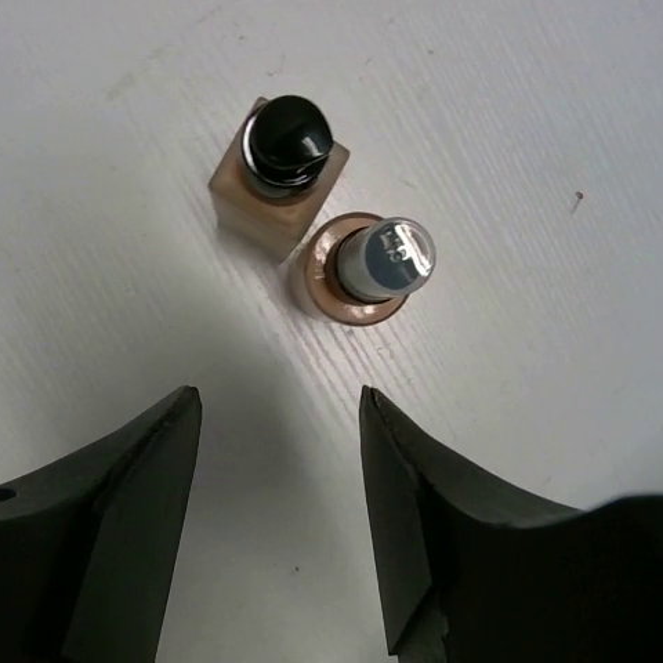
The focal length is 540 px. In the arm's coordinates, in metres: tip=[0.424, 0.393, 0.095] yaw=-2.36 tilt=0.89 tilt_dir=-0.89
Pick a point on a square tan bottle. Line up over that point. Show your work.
Square tan bottle: pixel (281, 166)
Going straight down, the gripper lands at: (265, 378)
Offset right in the picture: about -0.002 m
Offset up in the picture: about 0.057 m
Picture right, in the arm's axes = (cos(yaw), sin(yaw)) = (cos(-2.36), sin(-2.36)) = (-0.710, -0.704)
Picture up, in the arm's axes = (-sin(yaw), cos(yaw)) = (0.704, -0.710)
Move = offset right * picture right + offset up * picture up = -0.002 * (-0.710, -0.704) + 0.057 * (0.704, -0.710) = (0.042, -0.039) m
New position = tip + move = (0.424, 0.393) + (0.042, -0.039) = (0.466, 0.354) m
Length of the move = sqrt(0.042^2 + (-0.039)^2) = 0.057 m
Lined up already (within 0.02 m)? 0.057 >= 0.02, so no
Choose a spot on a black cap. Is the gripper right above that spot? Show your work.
Black cap: pixel (287, 134)
Going straight down, the gripper lands at: (265, 378)
Offset right in the picture: about 0.000 m
Offset up in the picture: about 0.063 m
Picture right, in the arm's axes = (cos(yaw), sin(yaw)) = (cos(-2.36), sin(-2.36)) = (-0.710, -0.704)
Picture up, in the arm's axes = (-sin(yaw), cos(yaw)) = (0.704, -0.710)
Move = offset right * picture right + offset up * picture up = 0.000 * (-0.710, -0.704) + 0.063 * (0.704, -0.710) = (0.044, -0.045) m
New position = tip + move = (0.424, 0.393) + (0.044, -0.045) = (0.468, 0.348) m
Length of the move = sqrt(0.044^2 + (-0.045)^2) = 0.063 m
Lined up (within 0.02 m)? 0.063 >= 0.02, so no
